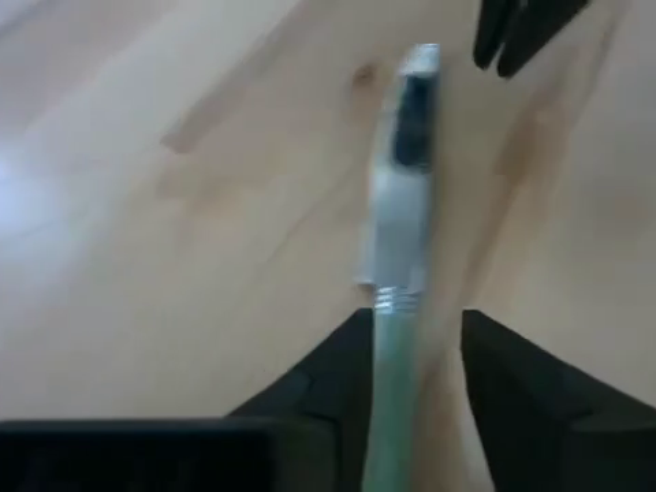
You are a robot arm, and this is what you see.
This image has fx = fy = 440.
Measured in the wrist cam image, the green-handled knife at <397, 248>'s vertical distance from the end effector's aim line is 1.0 centimeters up.
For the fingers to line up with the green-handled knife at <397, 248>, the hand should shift 0.5 centimeters left.
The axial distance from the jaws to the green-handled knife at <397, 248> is 3.2 centimeters.
